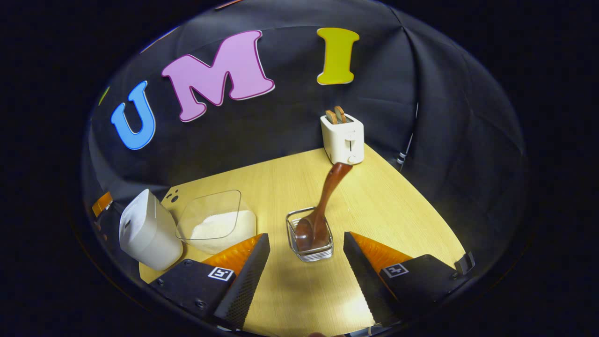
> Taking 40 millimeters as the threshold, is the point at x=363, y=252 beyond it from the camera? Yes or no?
yes
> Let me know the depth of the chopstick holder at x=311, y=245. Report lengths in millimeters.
about 232 millimeters
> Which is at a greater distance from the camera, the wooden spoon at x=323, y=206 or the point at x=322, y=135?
the point at x=322, y=135
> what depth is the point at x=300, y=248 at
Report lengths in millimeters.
about 237 millimeters
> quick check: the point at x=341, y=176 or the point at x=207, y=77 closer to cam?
the point at x=341, y=176
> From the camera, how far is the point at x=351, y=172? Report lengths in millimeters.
about 489 millimeters
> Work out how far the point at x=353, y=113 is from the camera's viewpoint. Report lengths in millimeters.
about 563 millimeters
